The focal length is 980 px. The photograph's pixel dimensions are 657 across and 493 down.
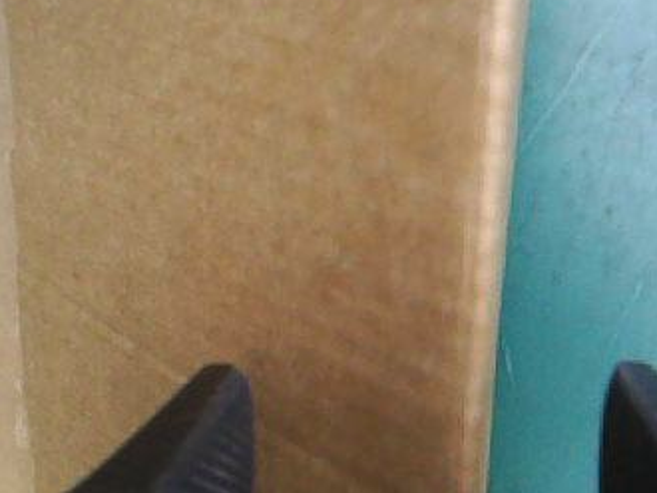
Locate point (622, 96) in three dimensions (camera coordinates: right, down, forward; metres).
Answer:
(0.071, -0.036, 0.230)

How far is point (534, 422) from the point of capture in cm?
23.8

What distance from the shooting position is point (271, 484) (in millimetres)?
150

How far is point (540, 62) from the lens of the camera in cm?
23.4

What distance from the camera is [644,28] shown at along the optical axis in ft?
0.749

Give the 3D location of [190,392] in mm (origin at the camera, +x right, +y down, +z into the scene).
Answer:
(-15, 16, 112)

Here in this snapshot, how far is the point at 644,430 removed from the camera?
0.100 m

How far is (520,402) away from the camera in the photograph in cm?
23.8

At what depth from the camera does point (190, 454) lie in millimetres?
99

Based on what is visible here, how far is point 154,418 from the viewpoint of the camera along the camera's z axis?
0.107 m

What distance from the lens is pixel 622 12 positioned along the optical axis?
22.9cm
